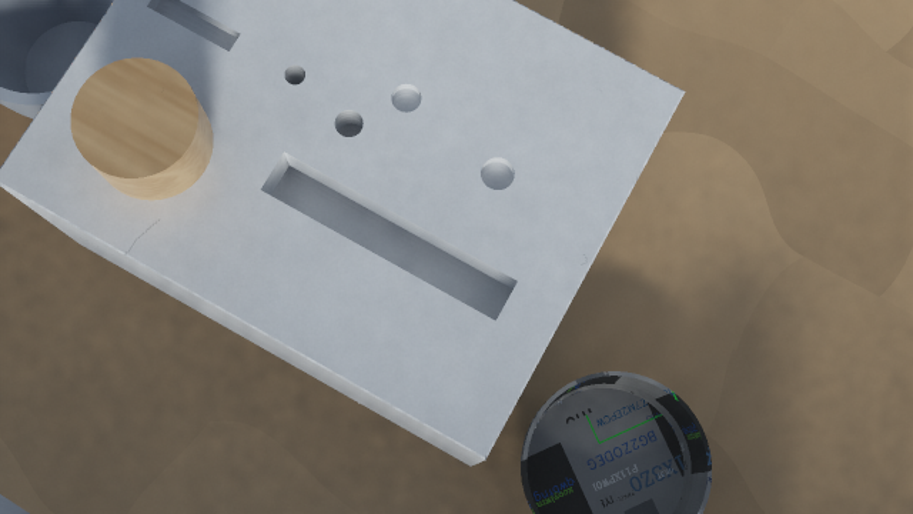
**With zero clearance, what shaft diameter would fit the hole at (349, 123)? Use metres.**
~0.007 meters

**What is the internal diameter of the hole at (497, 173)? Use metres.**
~0.009 meters

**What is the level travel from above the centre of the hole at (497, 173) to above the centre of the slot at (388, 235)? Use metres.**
~0.032 meters

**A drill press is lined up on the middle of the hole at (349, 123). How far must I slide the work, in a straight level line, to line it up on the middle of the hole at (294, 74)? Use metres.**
~0.019 meters

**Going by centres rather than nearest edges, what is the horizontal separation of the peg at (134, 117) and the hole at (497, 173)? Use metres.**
~0.088 meters

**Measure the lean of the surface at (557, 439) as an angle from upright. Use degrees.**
~90°

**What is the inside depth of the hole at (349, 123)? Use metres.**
~0.011 meters

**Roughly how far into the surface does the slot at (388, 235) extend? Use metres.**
~0.012 meters

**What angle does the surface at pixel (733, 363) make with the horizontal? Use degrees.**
~0°

